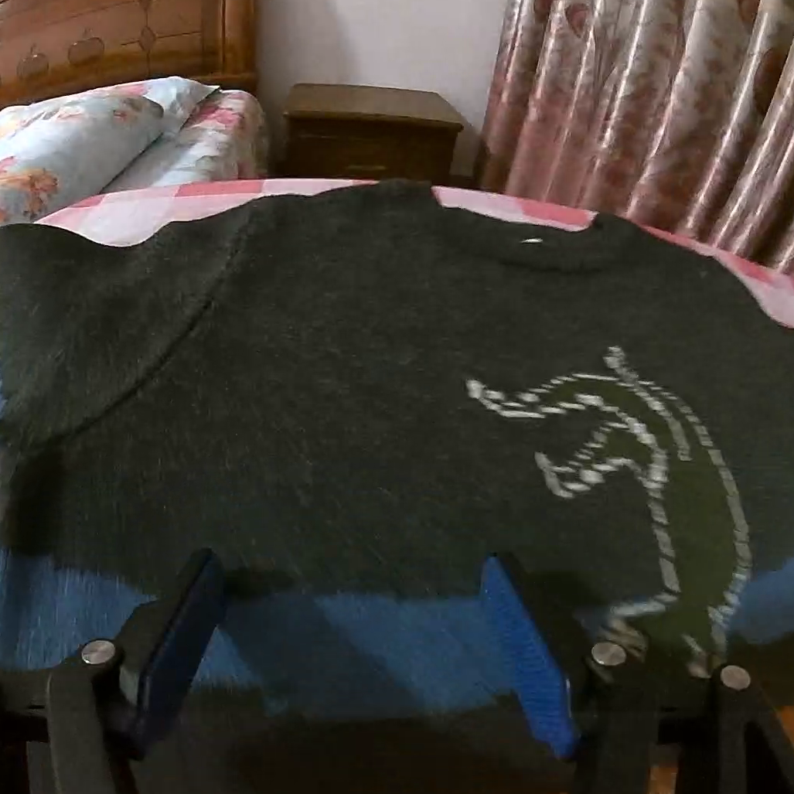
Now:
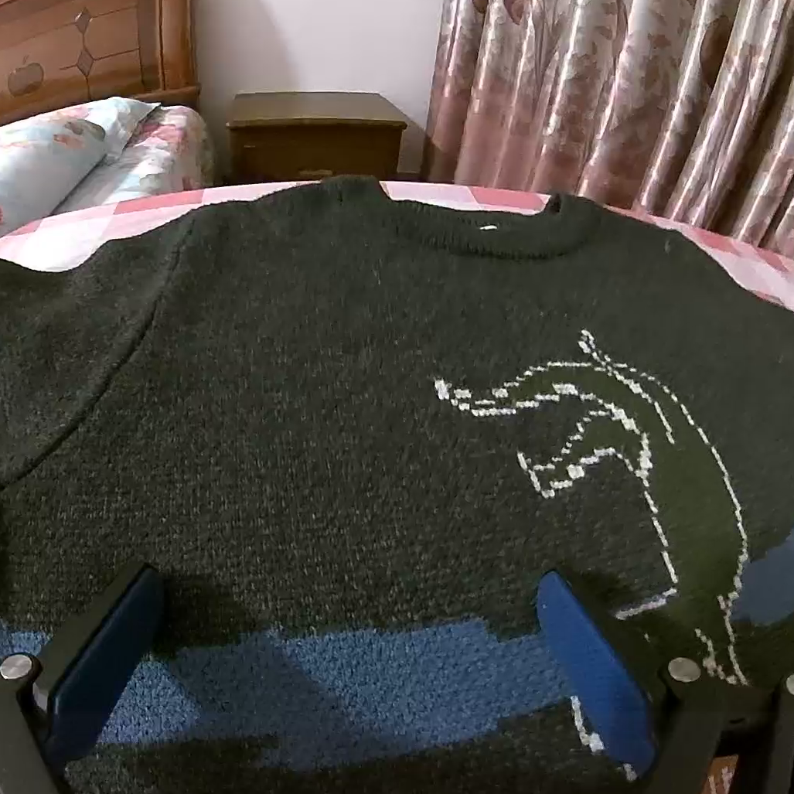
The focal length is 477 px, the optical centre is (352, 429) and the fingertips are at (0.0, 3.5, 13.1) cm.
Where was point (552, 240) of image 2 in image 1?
[592, 258]
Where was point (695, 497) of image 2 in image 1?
[700, 513]
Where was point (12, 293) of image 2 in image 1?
[78, 263]
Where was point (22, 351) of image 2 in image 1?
[87, 318]
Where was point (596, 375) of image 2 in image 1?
[619, 390]
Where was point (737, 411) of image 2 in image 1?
[752, 438]
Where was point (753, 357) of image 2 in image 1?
[774, 388]
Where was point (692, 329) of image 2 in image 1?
[717, 355]
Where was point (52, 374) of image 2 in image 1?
[115, 342]
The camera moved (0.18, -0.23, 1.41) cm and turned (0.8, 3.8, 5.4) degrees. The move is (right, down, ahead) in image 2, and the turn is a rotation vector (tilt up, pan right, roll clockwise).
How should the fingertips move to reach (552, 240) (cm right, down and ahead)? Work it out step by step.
In image 1: (592, 258)
Lens distortion: too large to triangulate
Depth ≈ 22.7 cm
Right of the camera ≈ 10.8 cm
Down from the camera ≈ -10.2 cm
From the fingertips = (right, down, depth) − fingertips = (10.8, -10.2, 22.7) − (0.0, 3.5, 13.1) = (10.8, -13.7, 9.6) cm
Is that point where the fingertips would close? no
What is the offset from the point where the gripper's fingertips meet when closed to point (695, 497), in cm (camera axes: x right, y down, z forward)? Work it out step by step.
In image 1: (700, 513)
Lens distortion: too large to triangulate
Depth ≈ 13.7 cm
Right of the camera ≈ 12.3 cm
Down from the camera ≈ 2.4 cm
From the fingertips = (right, down, depth) − fingertips = (12.3, 2.4, 13.7) − (0.0, 3.5, 13.1) = (12.3, -1.1, 0.6) cm
Is that point where the fingertips would close? no
